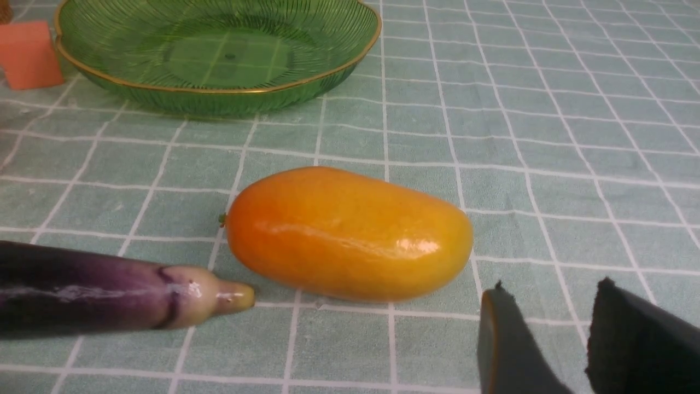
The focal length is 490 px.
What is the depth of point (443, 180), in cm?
32.5
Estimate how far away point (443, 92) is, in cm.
40.9
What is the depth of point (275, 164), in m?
0.32
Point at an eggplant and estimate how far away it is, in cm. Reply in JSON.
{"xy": [74, 291], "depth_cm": 18.5}
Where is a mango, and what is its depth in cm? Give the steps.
Location: (353, 238)
Edge pixels: (231, 205), (463, 268)
Size in pixels = sqrt((463 - 231)**2 + (268 - 205)**2) = 240 px
Actual size ~ 11.2 cm
Distance from the camera = focal length * actual size / size in pixels = 490 * 11.2 / 240 = 22.9 cm
